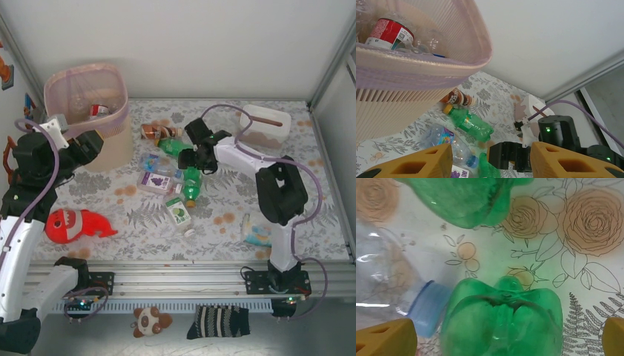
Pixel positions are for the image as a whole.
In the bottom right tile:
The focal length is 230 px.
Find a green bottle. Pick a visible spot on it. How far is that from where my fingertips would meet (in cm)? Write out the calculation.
Where the fingertips would meet: at (509, 330), depth ≈ 9.4 cm
Green bottle: at (496, 311), depth ≈ 10.1 cm
Ahead = object depth − fingertip depth = 10.1 − 9.4 = 0.7 cm
Right of the fingertips ≈ -0.6 cm
Down from the fingertips ≈ -0.6 cm
Total distance = √(ahead² + right² + down²) = √(0.7² + (-0.6)² + (-0.6)²) = 1.1 cm
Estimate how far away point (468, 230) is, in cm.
14.8
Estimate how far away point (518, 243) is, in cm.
14.3
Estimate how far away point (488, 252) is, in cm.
14.8
